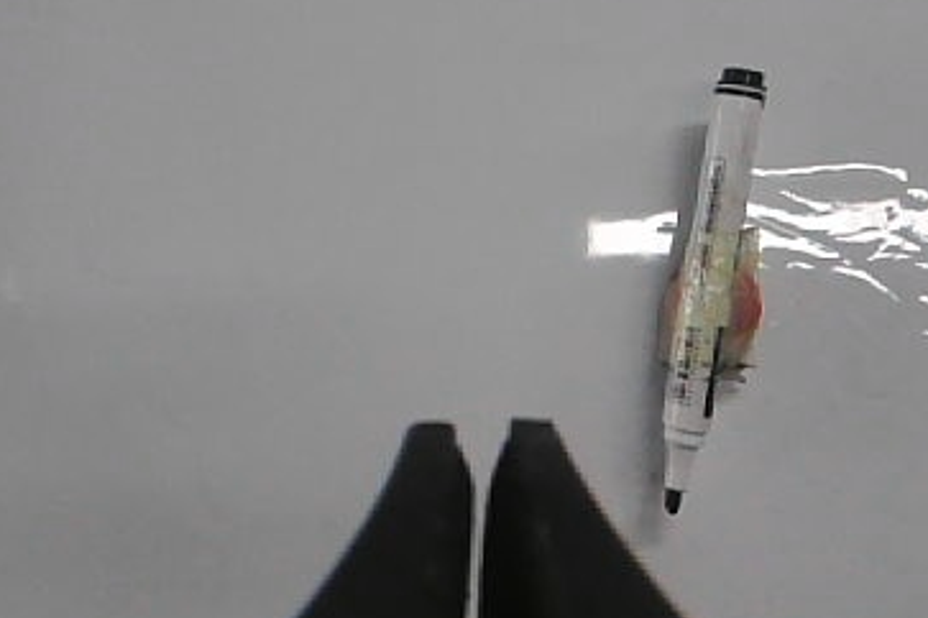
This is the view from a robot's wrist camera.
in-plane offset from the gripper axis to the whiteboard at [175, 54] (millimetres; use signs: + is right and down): [-96, 43]
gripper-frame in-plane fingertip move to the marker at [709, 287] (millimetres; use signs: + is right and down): [73, 98]
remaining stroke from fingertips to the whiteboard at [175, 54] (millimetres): 308
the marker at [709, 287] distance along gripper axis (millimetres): 242
